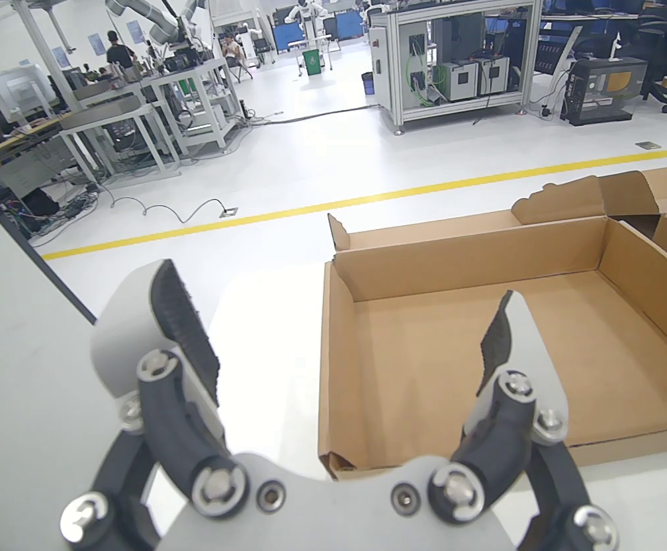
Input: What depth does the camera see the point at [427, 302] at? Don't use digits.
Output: thirty-seven centimetres
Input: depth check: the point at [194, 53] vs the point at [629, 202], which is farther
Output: the point at [194, 53]
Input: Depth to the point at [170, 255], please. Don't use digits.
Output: two hundred five centimetres
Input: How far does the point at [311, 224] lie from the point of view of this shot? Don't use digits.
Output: two hundred two centimetres
